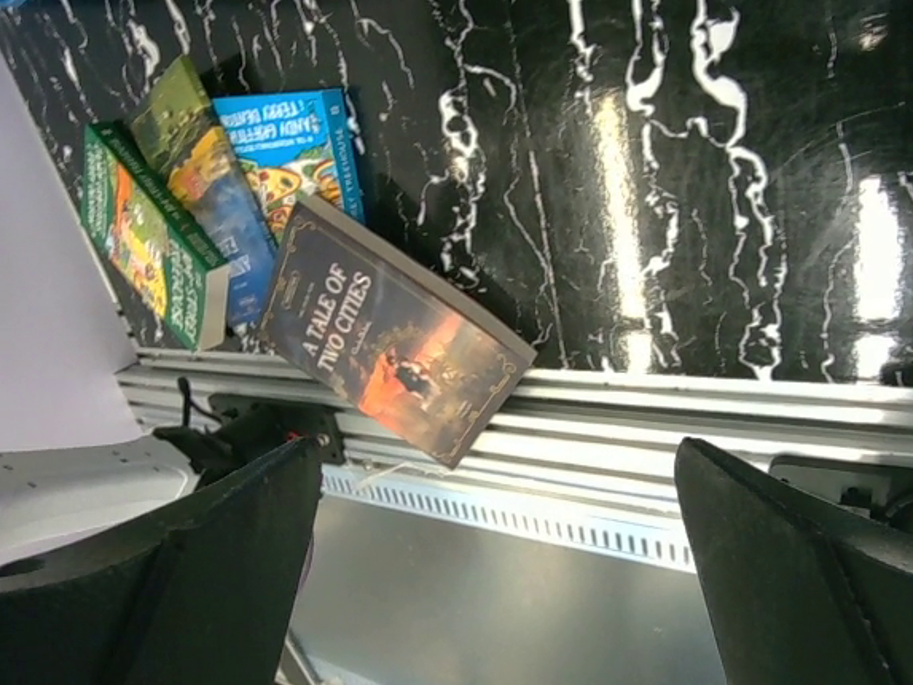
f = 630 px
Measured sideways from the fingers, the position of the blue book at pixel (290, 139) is 0.156m left.
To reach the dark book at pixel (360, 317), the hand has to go left.
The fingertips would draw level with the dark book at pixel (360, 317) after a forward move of 0.267m.
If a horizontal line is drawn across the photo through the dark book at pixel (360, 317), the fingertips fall below it.
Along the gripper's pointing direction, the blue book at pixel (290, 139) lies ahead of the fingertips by 0.352m.
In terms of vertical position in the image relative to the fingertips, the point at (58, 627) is further down.
